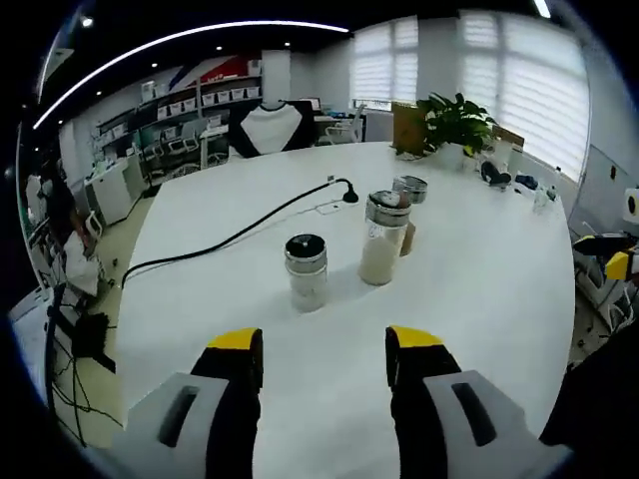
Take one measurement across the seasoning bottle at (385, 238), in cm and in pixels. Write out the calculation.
Actual size ≈ 4.5 cm
Edge pixels: (366, 235), (402, 241)
Size in the image = √((402 − 366)² + (241 − 235)²) = 36 px
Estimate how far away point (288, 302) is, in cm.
26.2
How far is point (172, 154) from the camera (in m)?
2.957
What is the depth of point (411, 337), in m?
0.088
